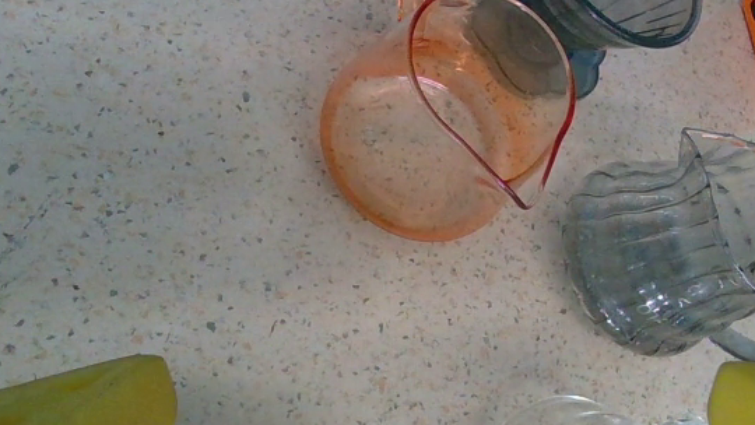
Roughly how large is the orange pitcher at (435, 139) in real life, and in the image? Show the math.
Real size ~ 11.6 cm
Opposite edges: (383, 228), (517, 2)
Size in pixels = sqrt((517 - 383)**2 + (228 - 2)**2) = 263 px
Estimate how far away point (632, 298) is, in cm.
26.3
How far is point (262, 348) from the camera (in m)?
0.226
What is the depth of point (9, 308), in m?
0.195
